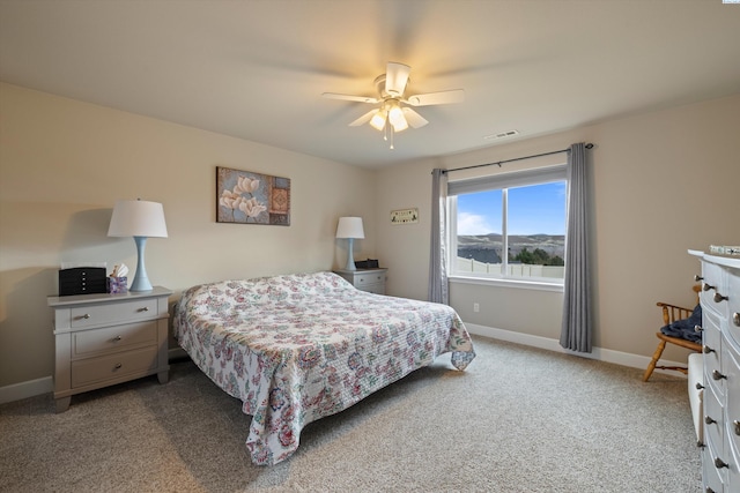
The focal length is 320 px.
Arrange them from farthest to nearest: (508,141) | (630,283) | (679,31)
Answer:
(508,141) → (630,283) → (679,31)

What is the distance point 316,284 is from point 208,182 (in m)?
1.58

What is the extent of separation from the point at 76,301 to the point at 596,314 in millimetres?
4376

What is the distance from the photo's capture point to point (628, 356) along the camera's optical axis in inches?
116

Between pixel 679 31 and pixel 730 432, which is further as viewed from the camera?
pixel 679 31

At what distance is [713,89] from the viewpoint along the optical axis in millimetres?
2377

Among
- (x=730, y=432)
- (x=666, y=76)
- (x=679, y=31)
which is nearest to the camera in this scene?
(x=730, y=432)

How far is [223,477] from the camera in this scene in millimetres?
1568

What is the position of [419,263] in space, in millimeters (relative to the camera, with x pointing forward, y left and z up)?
(4469, -694, -245)

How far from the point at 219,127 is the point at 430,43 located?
7.61ft

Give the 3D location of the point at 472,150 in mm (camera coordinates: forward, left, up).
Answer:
(3945, -1277, 1197)

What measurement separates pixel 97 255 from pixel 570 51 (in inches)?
151

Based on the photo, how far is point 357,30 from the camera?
5.65 feet

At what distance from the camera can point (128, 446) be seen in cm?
180

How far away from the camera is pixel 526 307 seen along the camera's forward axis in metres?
3.59

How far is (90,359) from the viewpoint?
226cm

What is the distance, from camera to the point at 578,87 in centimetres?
235

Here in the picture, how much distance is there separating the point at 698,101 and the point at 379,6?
2820mm

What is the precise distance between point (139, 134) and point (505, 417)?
3791 millimetres

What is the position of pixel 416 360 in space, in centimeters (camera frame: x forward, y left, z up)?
(250, -37, -91)

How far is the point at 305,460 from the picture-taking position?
1704mm

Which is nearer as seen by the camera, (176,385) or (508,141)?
(176,385)

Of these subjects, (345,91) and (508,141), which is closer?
(345,91)
